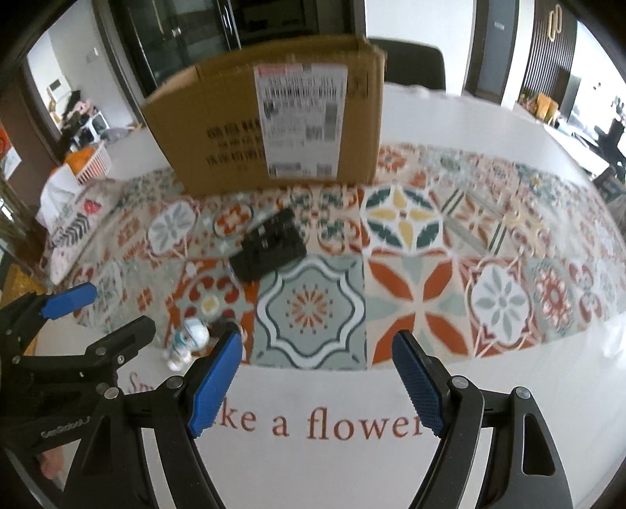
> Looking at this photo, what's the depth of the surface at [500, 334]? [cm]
16.5cm or so.
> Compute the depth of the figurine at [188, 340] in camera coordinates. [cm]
That's 16.8cm.
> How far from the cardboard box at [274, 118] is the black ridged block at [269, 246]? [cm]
Around 11.8cm, point to point.
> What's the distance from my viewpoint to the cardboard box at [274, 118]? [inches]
The depth is 7.3in.
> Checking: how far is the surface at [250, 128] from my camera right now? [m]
The camera is 0.193m from the surface at [250, 128].
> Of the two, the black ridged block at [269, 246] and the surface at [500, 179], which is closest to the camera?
Looks like the black ridged block at [269, 246].
